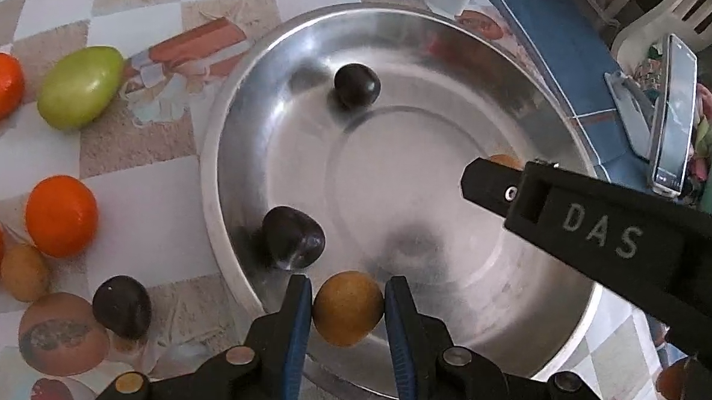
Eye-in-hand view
Please check if the small tan round fruit @ (348, 304)'s width goes beyond 1.1 cm. Yes
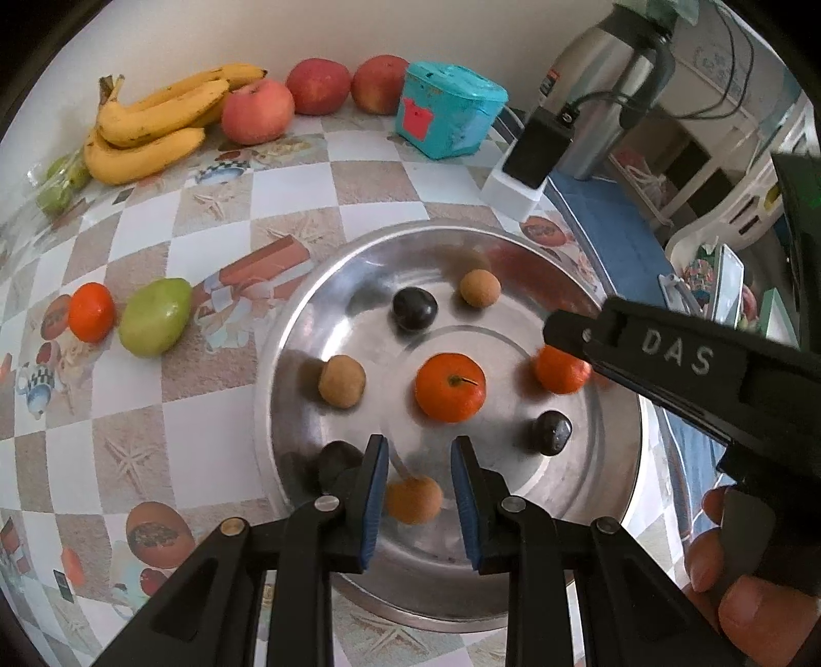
Please check if the small brown round fruit @ (343, 373)'s width goes beyond 1 cm. Yes
